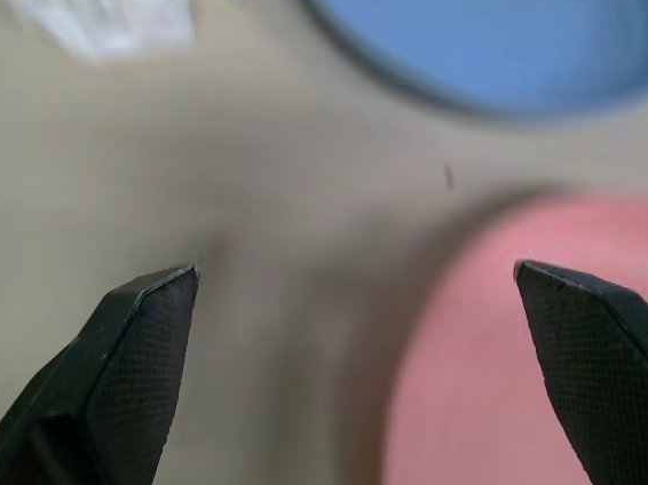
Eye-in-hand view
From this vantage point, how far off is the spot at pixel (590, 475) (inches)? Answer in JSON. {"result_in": 2.9}
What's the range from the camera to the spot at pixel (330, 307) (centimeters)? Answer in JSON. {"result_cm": 14.5}
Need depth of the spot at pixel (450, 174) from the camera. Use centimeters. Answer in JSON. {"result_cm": 17.5}
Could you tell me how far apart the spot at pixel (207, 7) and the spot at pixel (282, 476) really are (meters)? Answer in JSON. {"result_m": 0.169}
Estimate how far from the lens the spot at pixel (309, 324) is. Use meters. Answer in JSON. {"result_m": 0.141}
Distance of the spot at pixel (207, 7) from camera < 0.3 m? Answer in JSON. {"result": true}
